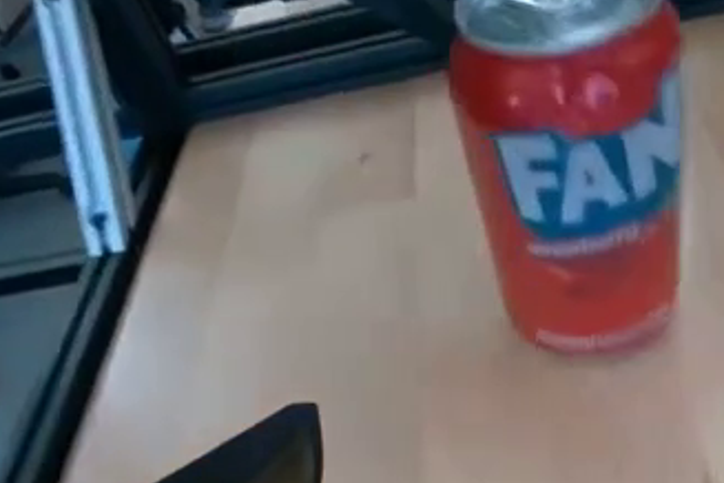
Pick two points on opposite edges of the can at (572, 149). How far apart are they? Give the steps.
True size ≈ 6.3 cm
Endpoints: (466, 153), (682, 146)
Size in the image = √((682 − 466)² + (153 − 146)²) = 216 px
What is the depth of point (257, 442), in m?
0.09
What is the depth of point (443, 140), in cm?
36.9
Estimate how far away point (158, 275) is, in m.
0.35
